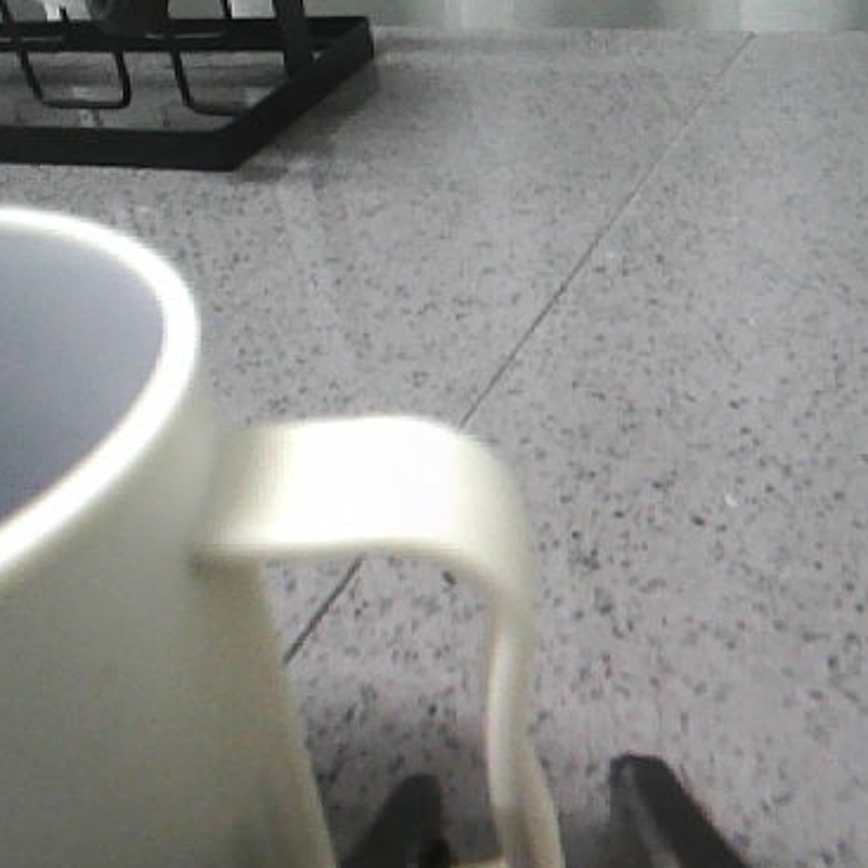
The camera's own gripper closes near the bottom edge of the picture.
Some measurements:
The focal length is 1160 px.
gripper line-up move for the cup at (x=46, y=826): left 3.5 cm; up 2.3 cm
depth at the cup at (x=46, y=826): 8.2 cm
